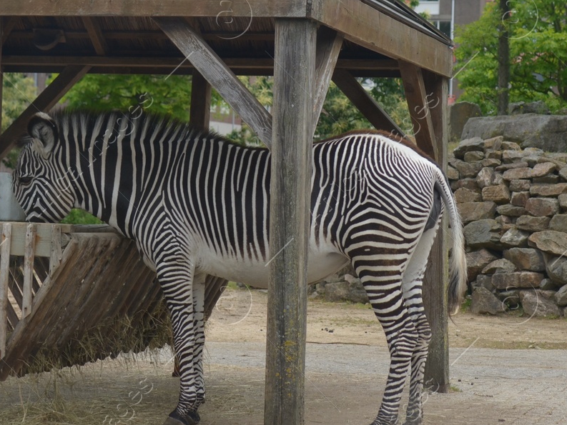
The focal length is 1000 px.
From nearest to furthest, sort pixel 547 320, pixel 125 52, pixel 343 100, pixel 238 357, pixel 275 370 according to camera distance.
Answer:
pixel 275 370 < pixel 125 52 < pixel 238 357 < pixel 547 320 < pixel 343 100

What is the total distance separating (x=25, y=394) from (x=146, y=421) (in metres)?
1.39

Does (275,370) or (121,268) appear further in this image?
(121,268)

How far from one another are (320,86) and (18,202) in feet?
8.31

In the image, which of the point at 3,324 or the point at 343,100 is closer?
the point at 3,324

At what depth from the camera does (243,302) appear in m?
16.0

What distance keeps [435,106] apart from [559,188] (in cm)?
646

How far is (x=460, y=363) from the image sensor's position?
1010cm

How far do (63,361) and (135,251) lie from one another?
93 centimetres

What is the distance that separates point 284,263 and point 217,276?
1796 mm

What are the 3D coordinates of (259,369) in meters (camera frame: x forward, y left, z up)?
(9.52, 0.22, -1.47)

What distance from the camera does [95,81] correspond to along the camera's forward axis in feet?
72.5

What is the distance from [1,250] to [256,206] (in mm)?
1635

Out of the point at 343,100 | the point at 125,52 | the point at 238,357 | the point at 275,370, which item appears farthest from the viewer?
the point at 343,100

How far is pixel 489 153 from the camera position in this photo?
1495cm

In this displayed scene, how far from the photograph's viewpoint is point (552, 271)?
14.0 metres

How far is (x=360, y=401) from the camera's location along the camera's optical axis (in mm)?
7744

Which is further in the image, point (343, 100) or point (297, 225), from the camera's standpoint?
point (343, 100)

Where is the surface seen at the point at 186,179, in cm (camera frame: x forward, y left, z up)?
(688, 65, 23)

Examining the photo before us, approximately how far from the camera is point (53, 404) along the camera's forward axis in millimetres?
7023

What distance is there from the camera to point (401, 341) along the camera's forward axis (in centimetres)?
627

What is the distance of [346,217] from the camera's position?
6.29 m

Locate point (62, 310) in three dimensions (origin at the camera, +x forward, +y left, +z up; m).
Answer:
(6.88, 1.46, -0.65)
